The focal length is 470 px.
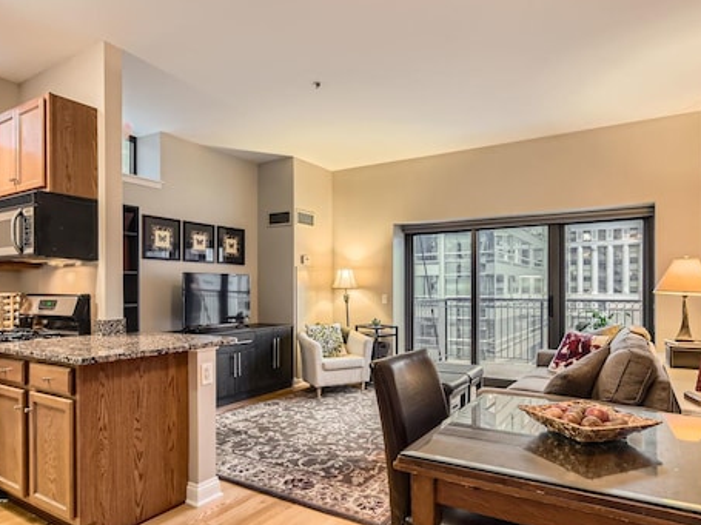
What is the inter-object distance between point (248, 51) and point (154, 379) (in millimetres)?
2282

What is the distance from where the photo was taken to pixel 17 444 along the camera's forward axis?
2508 millimetres

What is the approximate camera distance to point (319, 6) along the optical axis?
110 inches

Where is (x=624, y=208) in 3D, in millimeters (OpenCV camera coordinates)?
(2830, -552, 4683)

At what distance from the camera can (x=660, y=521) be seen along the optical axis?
95 cm

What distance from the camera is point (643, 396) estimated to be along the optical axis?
2.11 m

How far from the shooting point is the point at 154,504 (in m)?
2.50

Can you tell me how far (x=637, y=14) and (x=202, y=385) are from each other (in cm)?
339

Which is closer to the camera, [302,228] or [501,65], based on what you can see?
[501,65]

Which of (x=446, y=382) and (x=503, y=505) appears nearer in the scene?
(x=503, y=505)

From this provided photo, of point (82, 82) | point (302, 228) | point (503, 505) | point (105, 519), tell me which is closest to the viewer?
point (503, 505)

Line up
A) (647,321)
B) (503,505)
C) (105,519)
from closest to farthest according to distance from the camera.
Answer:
(503,505) → (105,519) → (647,321)

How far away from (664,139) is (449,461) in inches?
178

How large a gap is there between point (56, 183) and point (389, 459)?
2.74 metres

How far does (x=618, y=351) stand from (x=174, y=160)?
4716 mm

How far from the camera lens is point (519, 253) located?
5.43 m

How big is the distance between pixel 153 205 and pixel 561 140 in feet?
14.4

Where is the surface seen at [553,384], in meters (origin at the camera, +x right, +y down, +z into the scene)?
(1.15, 0.69, 2.56)

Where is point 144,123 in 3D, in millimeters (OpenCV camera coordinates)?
(-2069, -1391, 4833)

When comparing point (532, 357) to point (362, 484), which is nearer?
point (362, 484)

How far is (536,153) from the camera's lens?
506 centimetres

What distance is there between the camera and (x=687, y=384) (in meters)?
2.73

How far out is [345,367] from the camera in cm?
520
